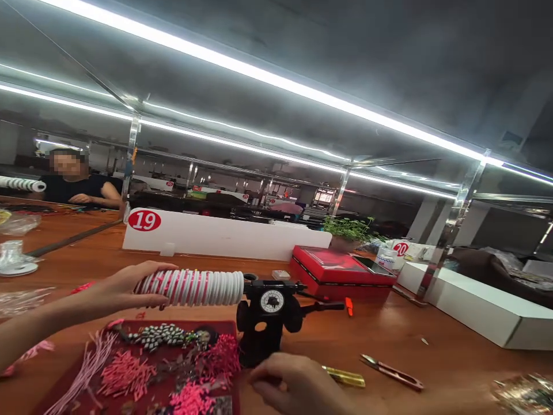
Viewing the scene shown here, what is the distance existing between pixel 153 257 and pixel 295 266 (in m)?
0.547

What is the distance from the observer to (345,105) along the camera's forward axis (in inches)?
16.17

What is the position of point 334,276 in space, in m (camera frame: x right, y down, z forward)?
(0.179, 0.287, 0.591)

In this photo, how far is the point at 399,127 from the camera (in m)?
0.471

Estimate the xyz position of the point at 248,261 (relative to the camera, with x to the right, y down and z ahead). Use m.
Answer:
(-0.118, 0.300, 0.764)

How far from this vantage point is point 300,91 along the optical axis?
378mm

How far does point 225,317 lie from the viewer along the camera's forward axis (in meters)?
0.420

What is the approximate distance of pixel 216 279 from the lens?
0.306 m

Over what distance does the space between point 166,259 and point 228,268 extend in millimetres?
230

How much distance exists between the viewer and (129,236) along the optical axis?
24.74 inches

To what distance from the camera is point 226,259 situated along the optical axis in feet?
2.477

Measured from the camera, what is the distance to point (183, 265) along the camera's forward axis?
2.031 ft

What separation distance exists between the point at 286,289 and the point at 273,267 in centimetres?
38.7

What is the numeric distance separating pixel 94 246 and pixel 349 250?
42.36 inches

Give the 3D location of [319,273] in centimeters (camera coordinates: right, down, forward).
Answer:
(13.3, 27.8, 59.5)

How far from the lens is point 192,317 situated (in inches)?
15.78

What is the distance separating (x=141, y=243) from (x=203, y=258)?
235 mm
